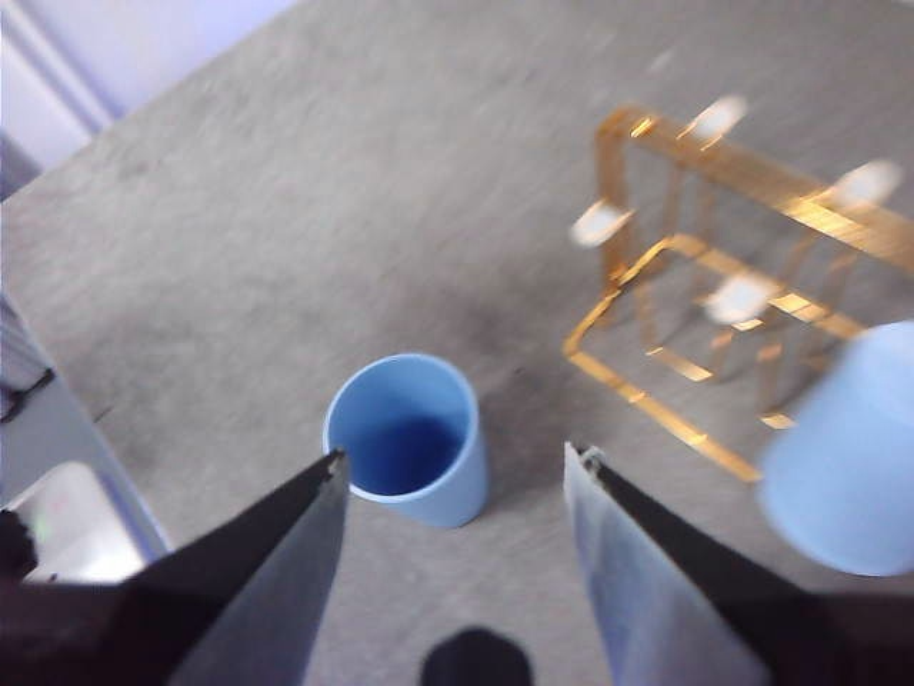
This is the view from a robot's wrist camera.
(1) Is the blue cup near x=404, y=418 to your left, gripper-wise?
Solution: Yes.
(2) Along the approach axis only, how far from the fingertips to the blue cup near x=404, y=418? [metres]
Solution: That'd be 0.249 m.
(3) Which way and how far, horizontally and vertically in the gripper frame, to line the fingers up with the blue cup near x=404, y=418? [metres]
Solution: Move 0.040 m to the left and 0.116 m down.
